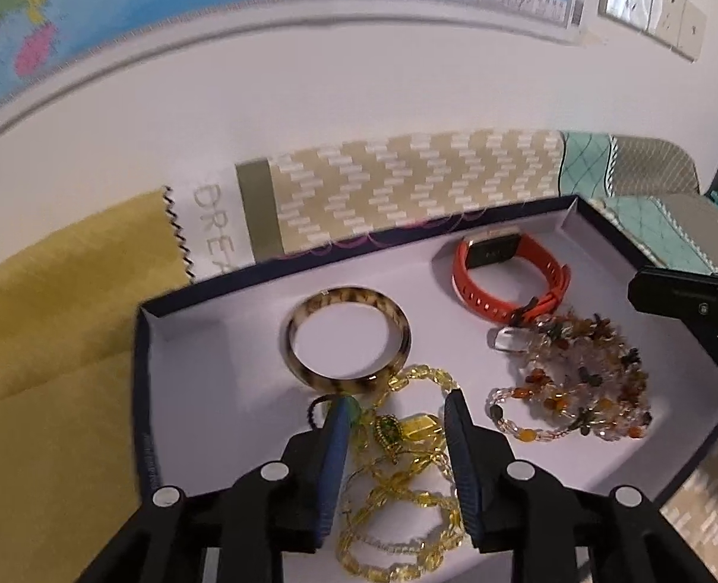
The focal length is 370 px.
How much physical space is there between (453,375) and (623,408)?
86 mm

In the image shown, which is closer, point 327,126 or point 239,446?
point 239,446

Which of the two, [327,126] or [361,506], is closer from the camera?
[361,506]

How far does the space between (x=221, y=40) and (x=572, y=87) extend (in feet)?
1.026

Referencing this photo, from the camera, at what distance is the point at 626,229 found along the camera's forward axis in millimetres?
251

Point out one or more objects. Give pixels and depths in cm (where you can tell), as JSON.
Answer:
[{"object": "tortoiseshell bangle", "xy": [348, 343]}, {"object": "orange watch", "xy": [507, 278], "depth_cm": 21.0}, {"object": "shallow dark-rimmed box", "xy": [140, 379], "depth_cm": 14.1}, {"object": "yellow bead necklace", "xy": [400, 503]}]

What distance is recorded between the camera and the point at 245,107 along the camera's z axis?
0.705 feet

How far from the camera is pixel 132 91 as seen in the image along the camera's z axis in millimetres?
175

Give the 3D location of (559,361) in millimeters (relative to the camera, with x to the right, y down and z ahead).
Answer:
(97, 33, 155)

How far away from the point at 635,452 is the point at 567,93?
1.060 ft

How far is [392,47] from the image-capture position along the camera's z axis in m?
0.216

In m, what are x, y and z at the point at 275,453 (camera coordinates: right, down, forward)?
(-0.036, 0.068, 0.141)

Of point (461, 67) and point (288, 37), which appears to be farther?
point (461, 67)

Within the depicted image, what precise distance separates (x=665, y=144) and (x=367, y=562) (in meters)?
0.579

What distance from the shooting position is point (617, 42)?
0.242 meters

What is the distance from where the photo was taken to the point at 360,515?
0.122 m

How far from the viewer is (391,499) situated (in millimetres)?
127

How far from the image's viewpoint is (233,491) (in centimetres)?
6.8
